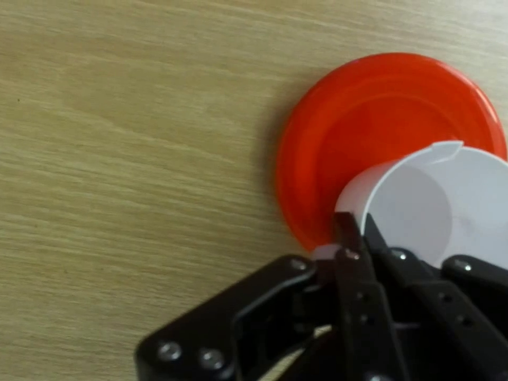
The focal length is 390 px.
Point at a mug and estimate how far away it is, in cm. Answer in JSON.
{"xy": [451, 201], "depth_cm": 20.7}
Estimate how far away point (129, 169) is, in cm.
22.1
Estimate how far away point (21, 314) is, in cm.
21.5
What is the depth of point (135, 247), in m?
0.223
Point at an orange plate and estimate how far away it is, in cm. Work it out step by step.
Location: (394, 102)
Edge pixels: (276, 182), (477, 87)
Span in pixels = sqrt((477 - 276)^2 + (182 - 87)^2) = 222 px
Actual span: about 12.9 cm
Depth = focal length * actual span / span in pixels = 390 * 12.9 / 222 = 22.7 cm
